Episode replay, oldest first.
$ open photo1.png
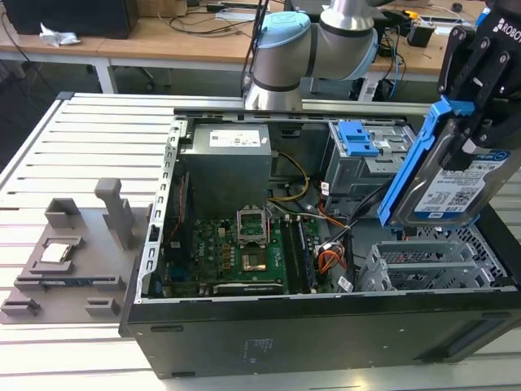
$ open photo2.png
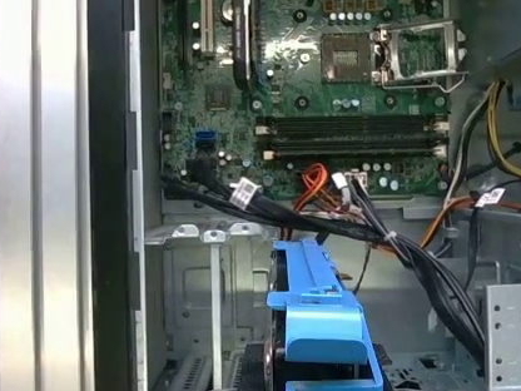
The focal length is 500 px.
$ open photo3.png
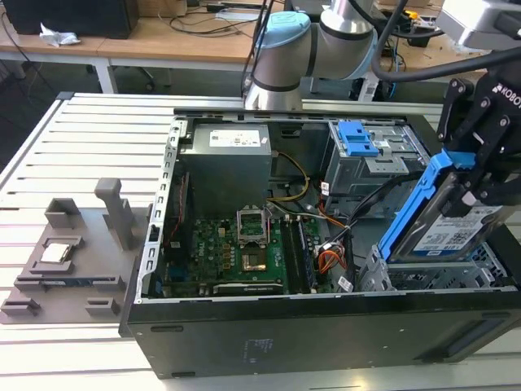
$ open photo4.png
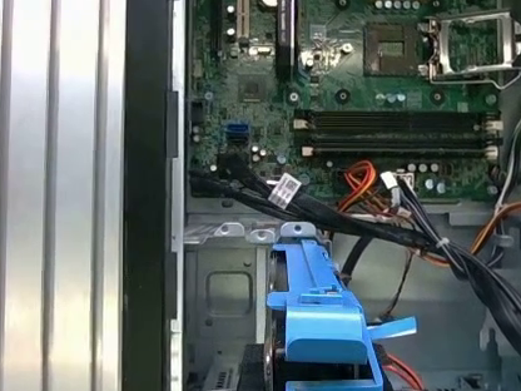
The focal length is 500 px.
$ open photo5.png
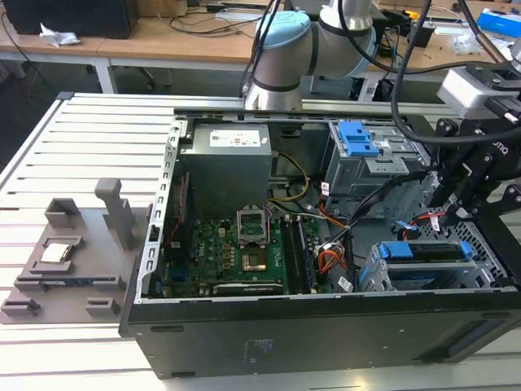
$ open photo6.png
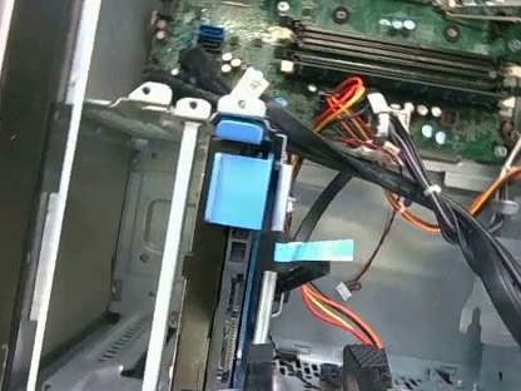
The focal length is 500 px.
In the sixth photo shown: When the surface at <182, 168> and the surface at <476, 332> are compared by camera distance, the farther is the surface at <476, 332>.
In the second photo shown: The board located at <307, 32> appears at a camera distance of 41.7 centimetres.
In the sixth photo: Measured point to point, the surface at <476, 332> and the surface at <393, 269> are 7.2 centimetres apart.
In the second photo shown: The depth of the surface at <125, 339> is 26.7 centimetres.
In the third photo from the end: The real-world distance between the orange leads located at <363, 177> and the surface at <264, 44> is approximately 13.2 centimetres.
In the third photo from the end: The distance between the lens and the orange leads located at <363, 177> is 34.3 centimetres.
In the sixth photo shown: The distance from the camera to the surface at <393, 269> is 33.9 centimetres.
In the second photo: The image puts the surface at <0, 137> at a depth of 44.4 centimetres.
